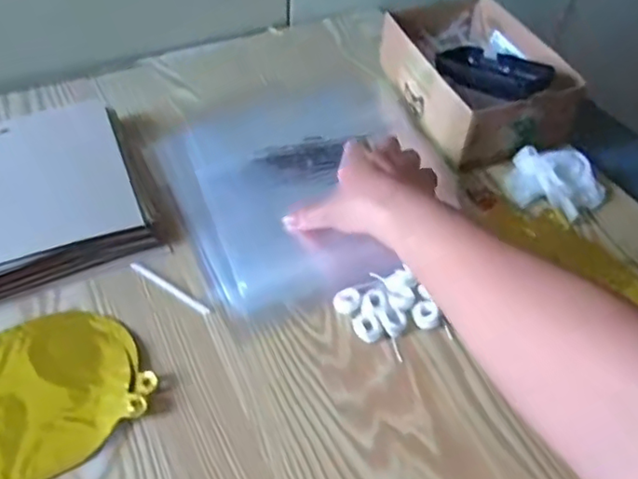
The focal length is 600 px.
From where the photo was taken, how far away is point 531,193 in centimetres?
53.8

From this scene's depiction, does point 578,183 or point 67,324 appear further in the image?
point 578,183

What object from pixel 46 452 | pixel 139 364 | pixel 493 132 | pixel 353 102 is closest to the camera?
pixel 46 452

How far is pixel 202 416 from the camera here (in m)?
0.401

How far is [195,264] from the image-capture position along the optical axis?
0.483 metres

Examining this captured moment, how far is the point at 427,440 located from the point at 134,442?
0.192 meters

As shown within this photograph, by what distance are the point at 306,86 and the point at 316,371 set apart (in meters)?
0.340

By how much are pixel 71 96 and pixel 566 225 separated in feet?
1.658

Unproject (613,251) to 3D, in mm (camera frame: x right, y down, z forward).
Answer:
(249, 10, 505)

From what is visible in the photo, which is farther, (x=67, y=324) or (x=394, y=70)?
(x=394, y=70)

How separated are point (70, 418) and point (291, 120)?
0.349 m

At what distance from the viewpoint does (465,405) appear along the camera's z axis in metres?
0.412

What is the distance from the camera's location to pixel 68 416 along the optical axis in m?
0.392

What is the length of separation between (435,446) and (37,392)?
26.8 cm

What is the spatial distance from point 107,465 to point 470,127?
389mm

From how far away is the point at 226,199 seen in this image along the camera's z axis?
0.536 meters

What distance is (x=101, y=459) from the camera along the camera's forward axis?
37.8 cm

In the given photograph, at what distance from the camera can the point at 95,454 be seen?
38.2 cm

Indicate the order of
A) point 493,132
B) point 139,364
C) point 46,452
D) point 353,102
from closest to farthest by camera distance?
point 46,452 < point 139,364 < point 493,132 < point 353,102

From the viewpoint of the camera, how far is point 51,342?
42.7 cm

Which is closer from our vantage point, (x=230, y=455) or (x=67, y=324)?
(x=230, y=455)

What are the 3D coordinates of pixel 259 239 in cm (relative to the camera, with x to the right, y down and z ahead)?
(-5.1, 0.0, 50.6)

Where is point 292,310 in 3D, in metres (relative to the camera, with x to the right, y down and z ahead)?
(-0.020, 0.055, 0.457)
